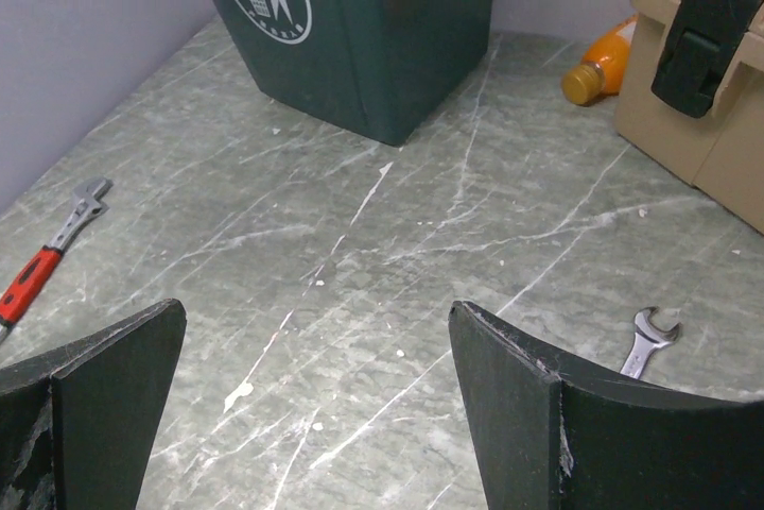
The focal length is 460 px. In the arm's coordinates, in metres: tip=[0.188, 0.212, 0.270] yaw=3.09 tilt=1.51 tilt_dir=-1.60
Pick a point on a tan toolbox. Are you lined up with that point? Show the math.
Tan toolbox: pixel (714, 128)
Spot straight below the gripper: (414, 474)
Error right in the picture ≈ 0.276 m
Error up in the picture ≈ 0.232 m
Picture right, in the arm's axes = (cos(yaw), sin(yaw)) = (cos(3.09), sin(3.09)) = (-0.999, 0.052)
Picture up, in the arm's axes = (-sin(yaw), cos(yaw)) = (-0.052, -0.999)
Move = error right × picture right + error up × picture up = 0.276 × (-0.999, 0.052) + 0.232 × (-0.052, -0.999) = (-0.288, -0.217) m
Goal = tip + move = (0.188, 0.212) + (-0.288, -0.217) = (-0.100, -0.005) m
Length of the move = √((-0.288)² + (-0.217)²) = 0.361 m
Lined up (within 0.02 m)? 0.361 ≥ 0.02, so no
